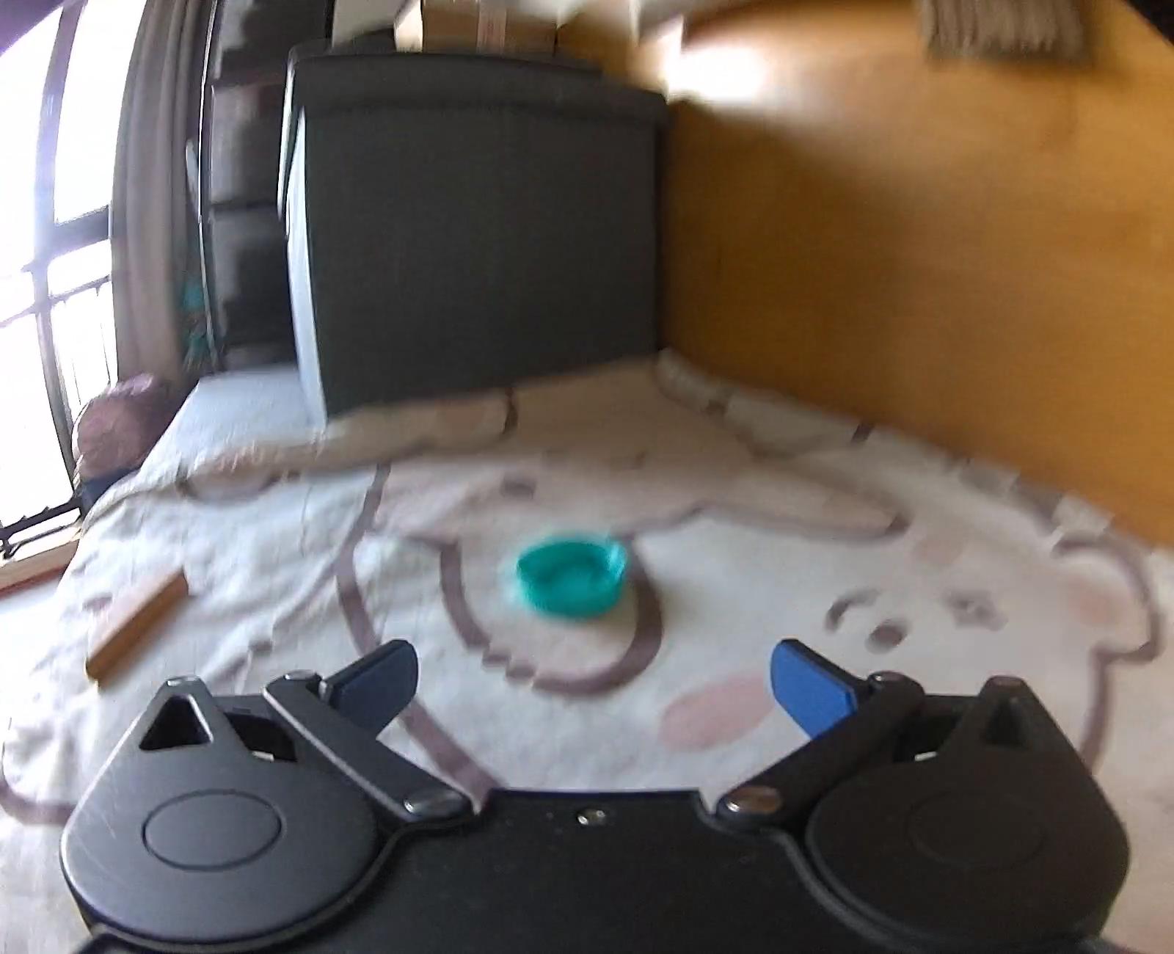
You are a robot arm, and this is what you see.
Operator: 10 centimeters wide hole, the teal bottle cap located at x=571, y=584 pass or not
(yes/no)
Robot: yes
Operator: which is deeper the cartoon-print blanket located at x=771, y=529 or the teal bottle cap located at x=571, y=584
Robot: the cartoon-print blanket
